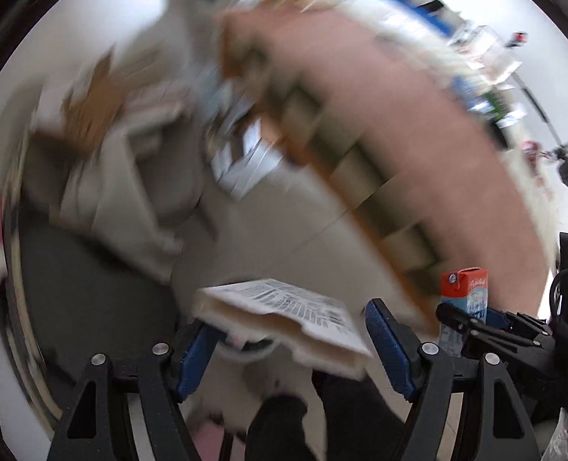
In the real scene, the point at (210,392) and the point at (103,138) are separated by 38.3 inches, point to point.
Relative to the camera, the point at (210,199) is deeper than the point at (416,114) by 26.6 inches.
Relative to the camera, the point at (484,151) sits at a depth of 12.6 inches.
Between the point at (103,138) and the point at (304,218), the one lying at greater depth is the point at (304,218).
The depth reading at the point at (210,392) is 30.6 inches.
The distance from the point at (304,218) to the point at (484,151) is 30.0 inches.
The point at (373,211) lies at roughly 14.4 inches from the camera.
